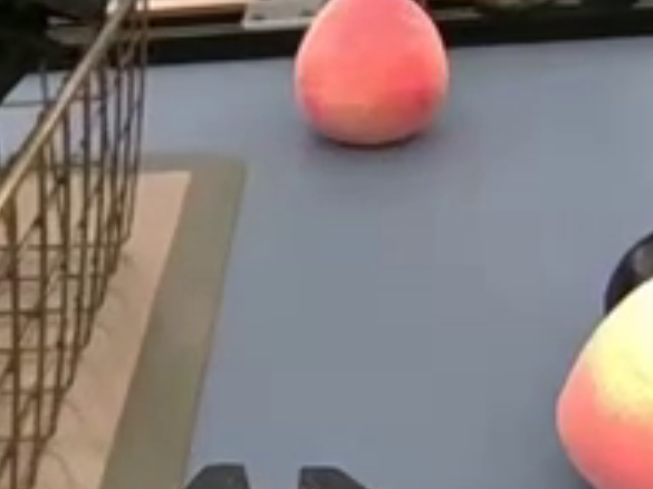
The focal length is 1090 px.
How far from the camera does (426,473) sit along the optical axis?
342mm

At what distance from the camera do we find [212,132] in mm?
614

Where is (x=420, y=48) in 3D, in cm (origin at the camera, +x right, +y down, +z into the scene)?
(4.4, -9.6, 56.3)

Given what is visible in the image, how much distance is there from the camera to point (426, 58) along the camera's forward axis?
1.859 ft

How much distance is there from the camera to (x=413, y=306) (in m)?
0.43

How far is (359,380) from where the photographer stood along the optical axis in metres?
0.39

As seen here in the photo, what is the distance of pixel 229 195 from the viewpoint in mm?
536

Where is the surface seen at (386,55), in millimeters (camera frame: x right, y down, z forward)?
(27, -92, 556)

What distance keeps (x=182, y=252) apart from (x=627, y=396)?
0.24m

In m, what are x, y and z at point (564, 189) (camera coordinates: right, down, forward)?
(0.108, -0.024, 0.530)

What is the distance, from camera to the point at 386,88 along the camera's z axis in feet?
1.83

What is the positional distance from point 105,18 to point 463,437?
7.26 inches

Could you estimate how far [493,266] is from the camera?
0.46 metres

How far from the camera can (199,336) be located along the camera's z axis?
420mm
